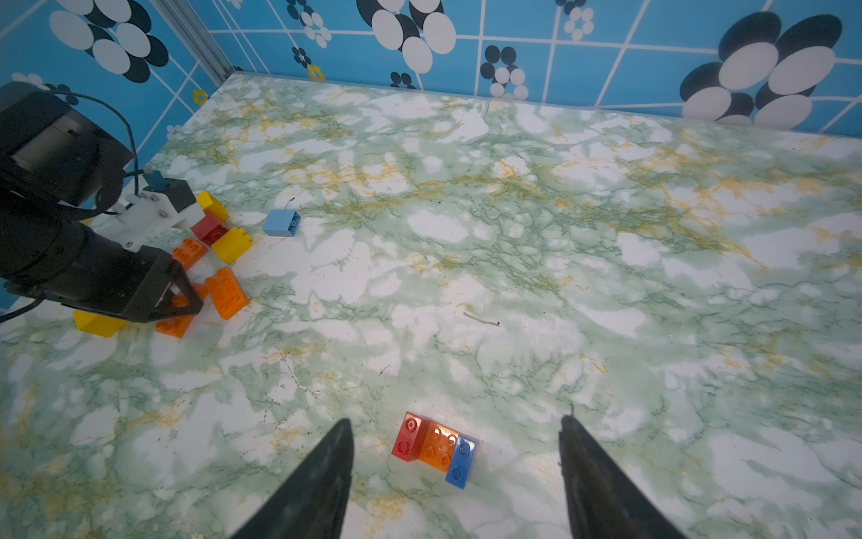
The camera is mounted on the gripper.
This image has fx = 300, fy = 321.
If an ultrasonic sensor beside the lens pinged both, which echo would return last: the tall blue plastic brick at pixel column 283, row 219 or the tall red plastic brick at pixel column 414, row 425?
the tall blue plastic brick
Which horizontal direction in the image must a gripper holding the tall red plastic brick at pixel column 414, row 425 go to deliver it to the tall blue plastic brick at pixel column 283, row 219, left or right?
left
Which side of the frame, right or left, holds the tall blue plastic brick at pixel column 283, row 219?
left
